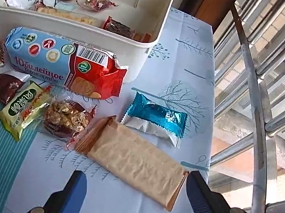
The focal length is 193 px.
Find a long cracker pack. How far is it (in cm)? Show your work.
Pixel: (136, 158)
Opposite edges: (120, 179), (146, 140)
Span in pixels = √((146 − 120)² + (179 − 140)²) = 47 px
Real span ≈ 5.6 cm
Depth = focal length × real span / span in pixels = 193 × 5.6 / 47 = 23.0 cm
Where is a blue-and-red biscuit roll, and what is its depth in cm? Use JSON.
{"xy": [63, 64], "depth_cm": 20.2}
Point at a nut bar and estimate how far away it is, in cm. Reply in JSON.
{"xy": [66, 118], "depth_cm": 20.1}
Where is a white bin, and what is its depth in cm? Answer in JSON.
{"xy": [73, 29], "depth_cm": 19.9}
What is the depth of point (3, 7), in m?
0.179
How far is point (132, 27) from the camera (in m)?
0.346
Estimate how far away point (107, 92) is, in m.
0.244
